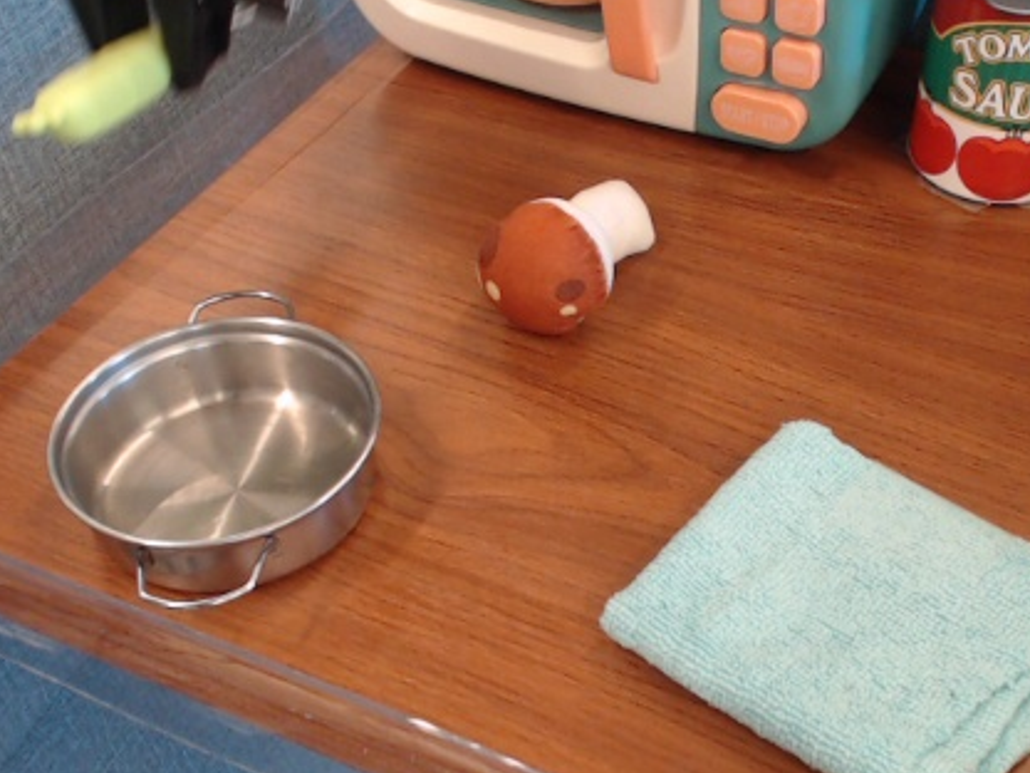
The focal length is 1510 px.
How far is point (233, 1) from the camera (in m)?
0.485
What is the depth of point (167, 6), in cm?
48.2
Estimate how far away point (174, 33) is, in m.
0.491
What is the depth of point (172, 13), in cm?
48.4
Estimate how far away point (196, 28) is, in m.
0.486
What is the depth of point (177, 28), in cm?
48.9
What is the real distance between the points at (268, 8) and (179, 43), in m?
0.035
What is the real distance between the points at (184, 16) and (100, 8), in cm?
3.4
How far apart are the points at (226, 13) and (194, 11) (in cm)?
2.9
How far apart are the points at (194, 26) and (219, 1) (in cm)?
1.1
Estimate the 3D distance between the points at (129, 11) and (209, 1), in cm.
4.6
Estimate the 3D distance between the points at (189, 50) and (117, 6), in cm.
3.4
